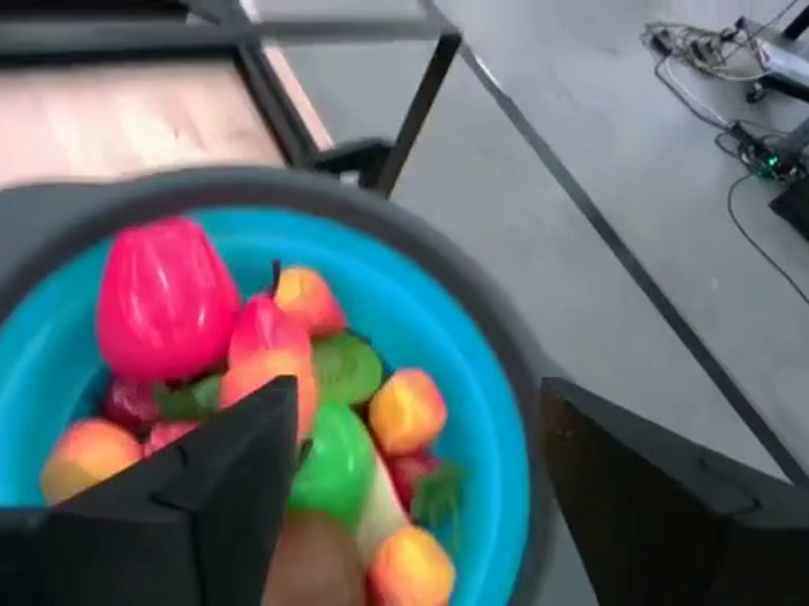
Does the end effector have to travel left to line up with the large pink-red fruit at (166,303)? Yes.
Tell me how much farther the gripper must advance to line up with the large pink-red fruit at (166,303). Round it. 8 centimetres.
